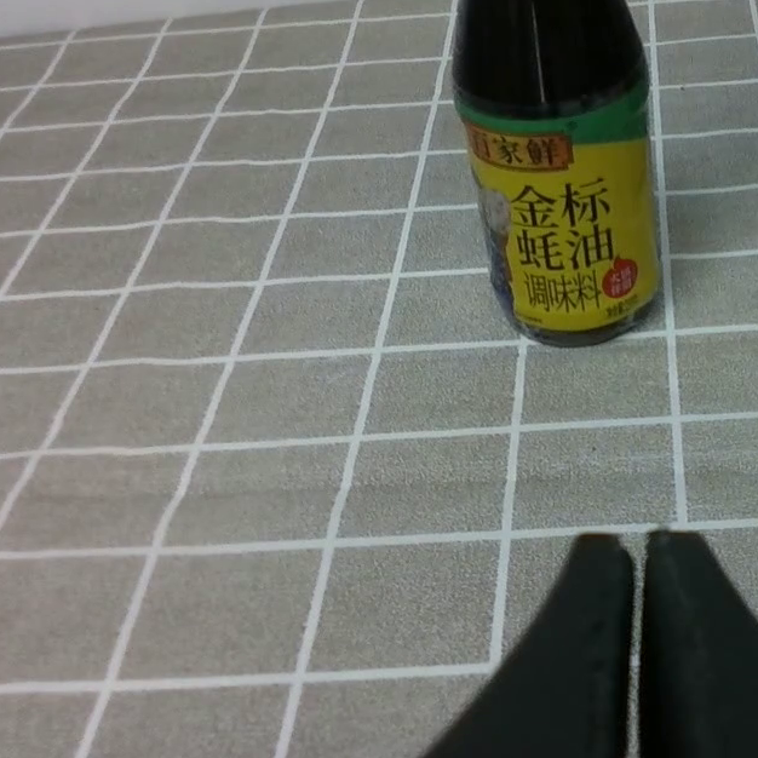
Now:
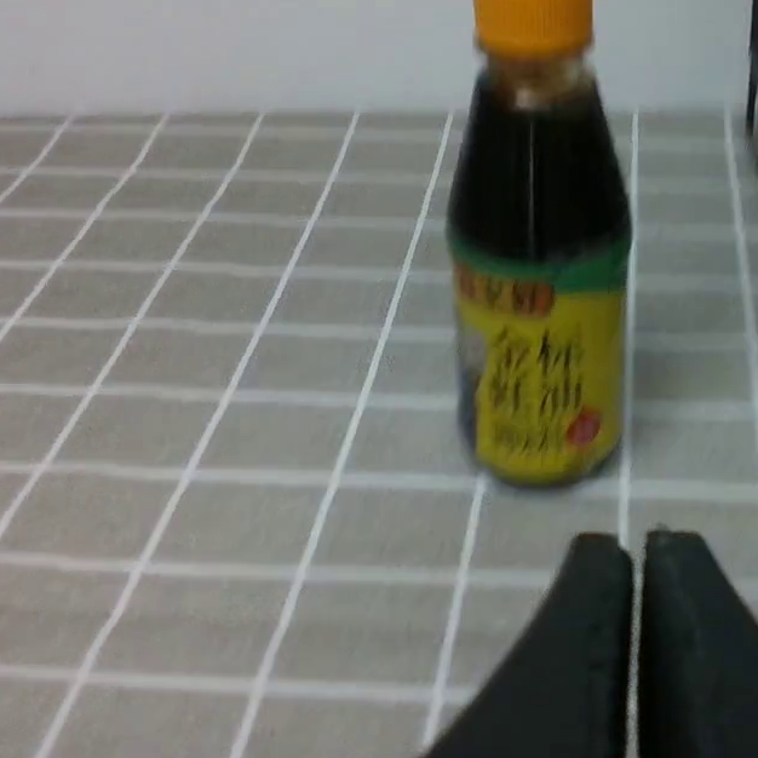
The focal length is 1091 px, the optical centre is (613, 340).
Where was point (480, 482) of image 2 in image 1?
[521, 343]
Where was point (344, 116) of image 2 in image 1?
[348, 4]
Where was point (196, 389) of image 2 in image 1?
[229, 279]
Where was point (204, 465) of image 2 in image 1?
[246, 350]
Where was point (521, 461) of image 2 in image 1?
[560, 316]
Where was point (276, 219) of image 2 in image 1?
[289, 110]
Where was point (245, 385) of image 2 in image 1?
[276, 271]
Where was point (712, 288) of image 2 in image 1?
[742, 130]
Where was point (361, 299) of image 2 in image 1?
[383, 180]
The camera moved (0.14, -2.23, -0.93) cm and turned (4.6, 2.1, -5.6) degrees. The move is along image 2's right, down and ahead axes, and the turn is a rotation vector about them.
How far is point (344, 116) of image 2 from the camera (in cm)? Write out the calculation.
In image 1: (348, 4)
Lens distortion: small
Corrected for the turn = (348, 4) rotated by (-4.6, -2.1, 5.6) degrees = (341, 69)
Shift in y = 69 - 116 = -47 px
Pixels from centre = 69 - 340 = -271 px
Depth = (focal length * move down - pixels from centre * move ahead) / shift = (1091 * (-2.23) - (-271) * (-0.93)) / (-47) = (-2432.93 - 252.03) / (-47) = -2684.96 / (-47) = 57.1 cm
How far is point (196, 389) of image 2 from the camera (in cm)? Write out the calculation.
In image 1: (229, 279)
Lens distortion: small
Corrected for the turn = (229, 279) rotated by (-4.6, -2.1, 5.6) degrees = (188, 327)
Shift in y = 327 - 389 = -62 px
Pixels from centre = 327 - 340 = -13 px
Depth = (focal length * move down - pixels from centre * move ahead) / shift = (1091 * (-2.23) - (-13) * (-0.93)) / (-62) = (-2432.93 - 12.09) / (-62) = -2445.02 / (-62) = 39.4 cm
